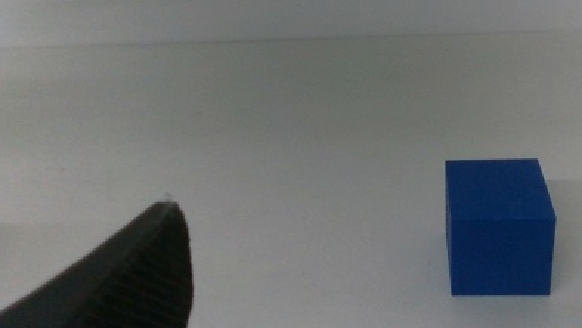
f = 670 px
- width of the blue cube: 5.1 centimetres.
